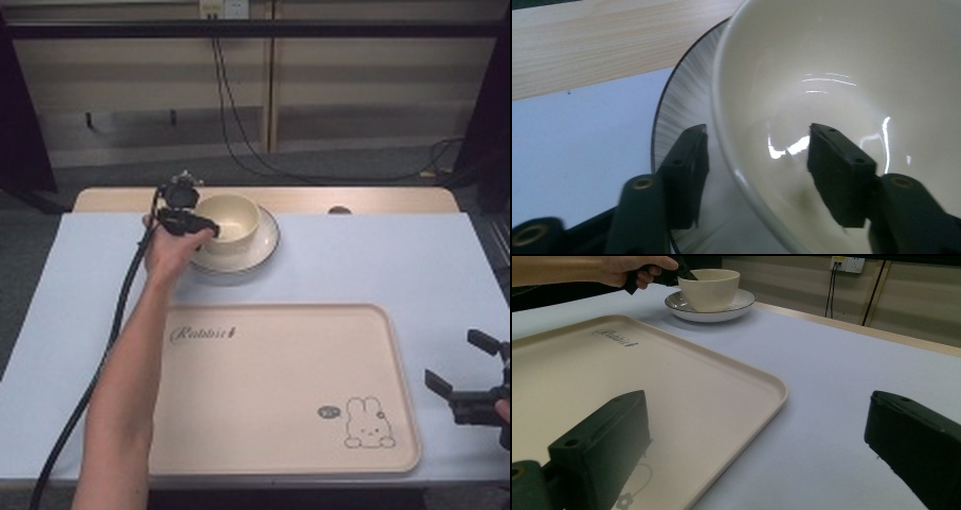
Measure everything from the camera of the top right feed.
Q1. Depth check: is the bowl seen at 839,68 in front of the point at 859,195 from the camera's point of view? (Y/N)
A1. N

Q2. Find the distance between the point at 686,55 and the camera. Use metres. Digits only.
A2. 0.119

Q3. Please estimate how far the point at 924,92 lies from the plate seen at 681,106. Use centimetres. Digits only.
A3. 14.2

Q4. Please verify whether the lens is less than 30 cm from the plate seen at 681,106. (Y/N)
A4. Y

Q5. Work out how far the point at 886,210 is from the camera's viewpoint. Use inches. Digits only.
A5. 2.5

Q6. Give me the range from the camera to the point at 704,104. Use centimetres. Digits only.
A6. 12.8

